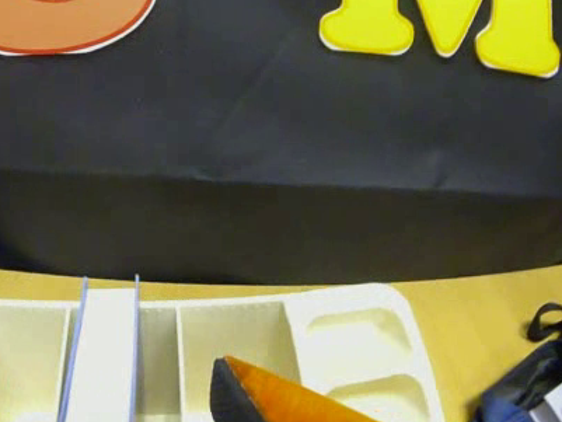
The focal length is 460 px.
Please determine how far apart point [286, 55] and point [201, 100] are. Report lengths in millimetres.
Somewhere around 110 millimetres.
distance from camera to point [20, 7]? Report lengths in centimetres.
35.6 centimetres, roughly.
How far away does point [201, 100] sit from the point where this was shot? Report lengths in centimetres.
Looks like 45.8 centimetres.
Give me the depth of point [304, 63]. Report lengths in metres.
Approximately 0.460 metres.
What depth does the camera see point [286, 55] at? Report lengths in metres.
Roughly 0.453 metres.
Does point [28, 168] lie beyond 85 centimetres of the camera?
No
